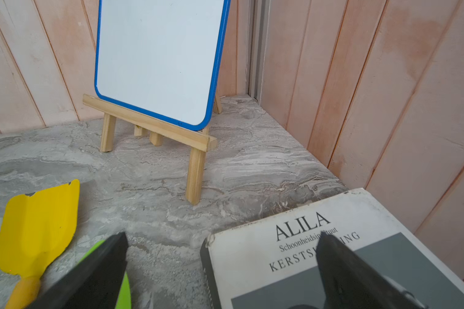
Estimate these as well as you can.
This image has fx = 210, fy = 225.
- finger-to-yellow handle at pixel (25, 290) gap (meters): 0.200
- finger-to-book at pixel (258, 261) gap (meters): 0.091
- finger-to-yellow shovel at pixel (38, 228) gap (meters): 0.245
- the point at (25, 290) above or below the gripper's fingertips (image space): below
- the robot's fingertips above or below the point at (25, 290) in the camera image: above
